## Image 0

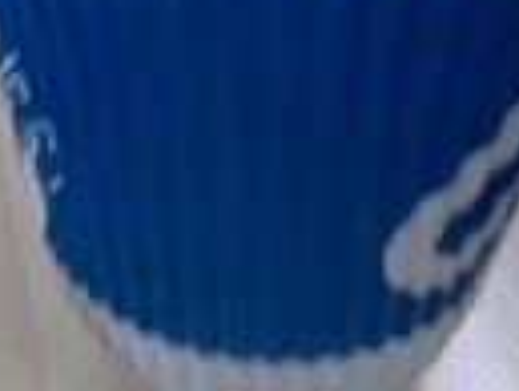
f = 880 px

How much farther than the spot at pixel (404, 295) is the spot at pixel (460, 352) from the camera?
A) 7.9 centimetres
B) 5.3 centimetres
B) 5.3 centimetres

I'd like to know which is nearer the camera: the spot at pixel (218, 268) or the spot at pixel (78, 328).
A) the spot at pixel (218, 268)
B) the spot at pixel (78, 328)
A) the spot at pixel (218, 268)

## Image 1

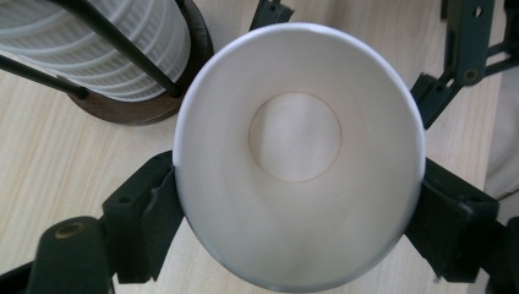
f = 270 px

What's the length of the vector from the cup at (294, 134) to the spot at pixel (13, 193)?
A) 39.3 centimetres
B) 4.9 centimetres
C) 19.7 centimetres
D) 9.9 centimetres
C) 19.7 centimetres

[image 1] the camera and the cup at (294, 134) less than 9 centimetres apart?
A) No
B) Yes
A) No

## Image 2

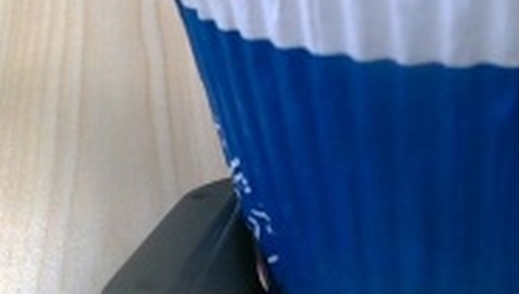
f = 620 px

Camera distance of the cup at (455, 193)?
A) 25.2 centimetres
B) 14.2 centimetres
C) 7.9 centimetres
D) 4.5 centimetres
D) 4.5 centimetres

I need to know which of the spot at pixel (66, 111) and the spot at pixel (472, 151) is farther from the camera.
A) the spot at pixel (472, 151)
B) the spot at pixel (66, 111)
B) the spot at pixel (66, 111)

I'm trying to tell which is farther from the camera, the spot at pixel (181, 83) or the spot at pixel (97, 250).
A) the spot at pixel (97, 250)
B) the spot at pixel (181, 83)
B) the spot at pixel (181, 83)

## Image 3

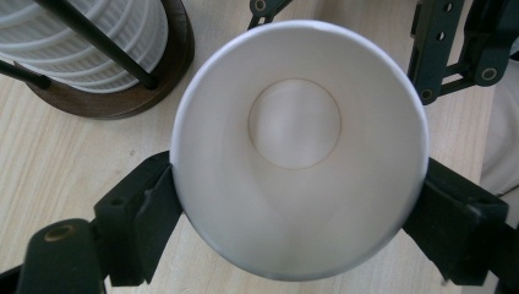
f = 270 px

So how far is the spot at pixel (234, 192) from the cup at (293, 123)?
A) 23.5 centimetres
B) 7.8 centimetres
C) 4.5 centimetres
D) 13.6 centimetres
C) 4.5 centimetres

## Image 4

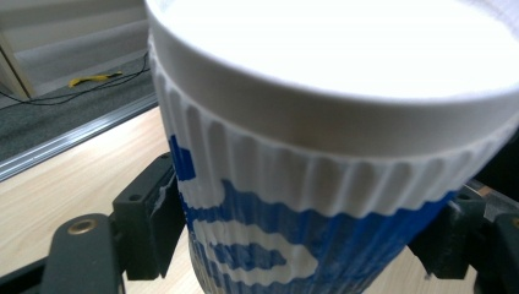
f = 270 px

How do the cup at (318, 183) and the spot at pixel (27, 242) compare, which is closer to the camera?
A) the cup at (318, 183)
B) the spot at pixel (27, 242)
A) the cup at (318, 183)

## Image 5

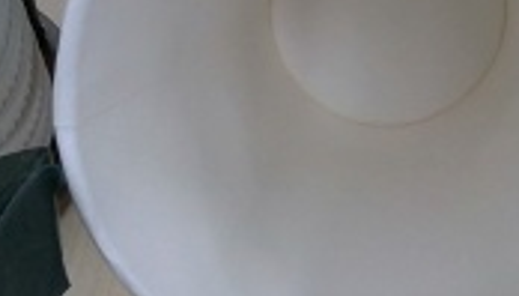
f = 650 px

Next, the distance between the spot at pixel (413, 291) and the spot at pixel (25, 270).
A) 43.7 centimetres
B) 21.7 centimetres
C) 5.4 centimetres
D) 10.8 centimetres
C) 5.4 centimetres

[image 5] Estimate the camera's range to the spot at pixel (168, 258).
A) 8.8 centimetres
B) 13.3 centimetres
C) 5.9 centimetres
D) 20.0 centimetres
A) 8.8 centimetres

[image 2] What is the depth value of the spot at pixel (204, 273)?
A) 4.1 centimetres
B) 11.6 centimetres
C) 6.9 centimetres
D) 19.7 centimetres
C) 6.9 centimetres

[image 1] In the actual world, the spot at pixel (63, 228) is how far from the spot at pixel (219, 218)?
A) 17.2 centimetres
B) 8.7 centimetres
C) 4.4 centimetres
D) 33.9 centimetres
C) 4.4 centimetres

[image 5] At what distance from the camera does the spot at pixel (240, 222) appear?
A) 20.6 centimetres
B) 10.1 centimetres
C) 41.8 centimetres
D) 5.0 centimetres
B) 10.1 centimetres

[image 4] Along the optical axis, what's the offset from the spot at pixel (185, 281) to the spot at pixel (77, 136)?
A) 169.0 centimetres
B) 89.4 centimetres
B) 89.4 centimetres

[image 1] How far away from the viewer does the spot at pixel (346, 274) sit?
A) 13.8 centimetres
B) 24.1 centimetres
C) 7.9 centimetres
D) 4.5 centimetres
C) 7.9 centimetres

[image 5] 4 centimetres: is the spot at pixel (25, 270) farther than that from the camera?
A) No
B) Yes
B) Yes

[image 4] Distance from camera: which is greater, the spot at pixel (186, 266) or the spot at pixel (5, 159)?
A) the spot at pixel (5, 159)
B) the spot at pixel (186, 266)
A) the spot at pixel (5, 159)

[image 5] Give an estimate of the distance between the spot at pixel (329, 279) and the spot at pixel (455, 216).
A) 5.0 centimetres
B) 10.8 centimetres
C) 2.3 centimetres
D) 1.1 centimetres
C) 2.3 centimetres

